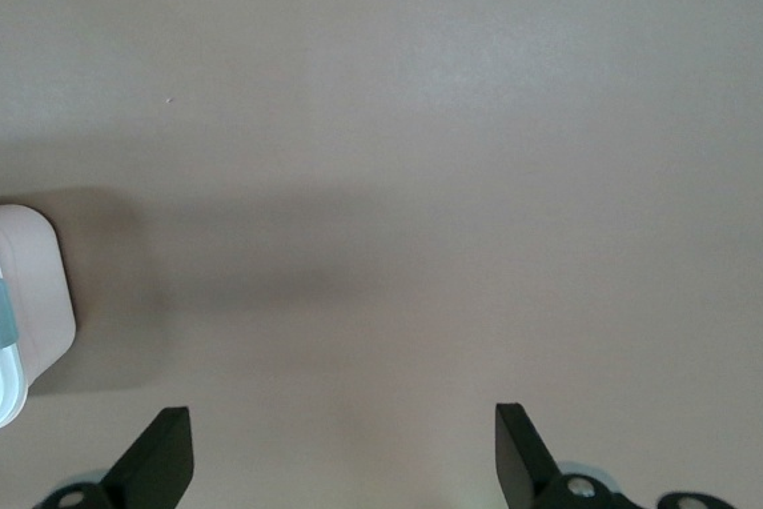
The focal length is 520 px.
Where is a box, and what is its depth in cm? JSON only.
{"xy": [9, 307], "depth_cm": 48.9}
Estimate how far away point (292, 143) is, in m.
0.584
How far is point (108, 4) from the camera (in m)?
0.558
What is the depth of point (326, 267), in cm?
61.4
